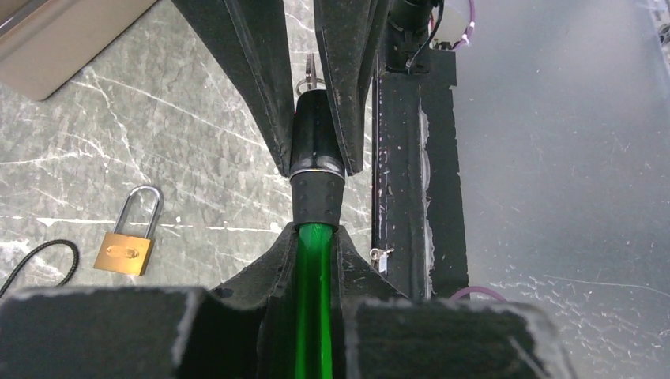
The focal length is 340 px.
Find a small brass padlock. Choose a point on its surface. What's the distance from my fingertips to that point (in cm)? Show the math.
Where the fingertips would meet: at (320, 231), depth ≈ 14.9 cm
Small brass padlock: at (124, 253), depth ≈ 41.3 cm
Ahead = object depth - fingertip depth = 41.3 - 14.9 = 26.4 cm
Right of the fingertips ≈ -25.0 cm
Down from the fingertips ≈ 5.7 cm
Total distance = √(ahead² + right² + down²) = √(26.4² + (-25.0)² + 5.7²) = 36.8 cm
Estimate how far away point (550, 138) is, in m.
0.520
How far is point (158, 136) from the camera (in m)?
0.479
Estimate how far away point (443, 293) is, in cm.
43.5
